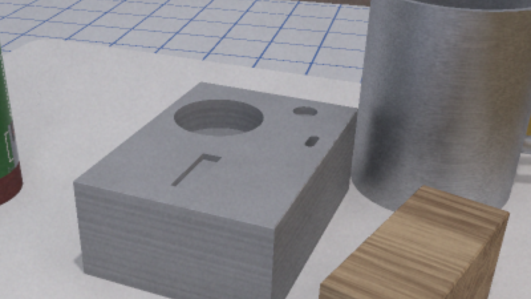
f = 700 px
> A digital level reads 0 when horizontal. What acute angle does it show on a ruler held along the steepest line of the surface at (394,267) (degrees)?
0
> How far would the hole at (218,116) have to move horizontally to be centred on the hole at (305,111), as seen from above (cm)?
4.4
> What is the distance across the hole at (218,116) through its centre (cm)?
4.5
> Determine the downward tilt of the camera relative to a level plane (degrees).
26
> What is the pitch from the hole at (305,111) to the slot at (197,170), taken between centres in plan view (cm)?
8.3
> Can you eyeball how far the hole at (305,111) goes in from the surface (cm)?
0.4
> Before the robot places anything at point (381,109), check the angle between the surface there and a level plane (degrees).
90
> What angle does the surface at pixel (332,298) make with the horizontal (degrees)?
90
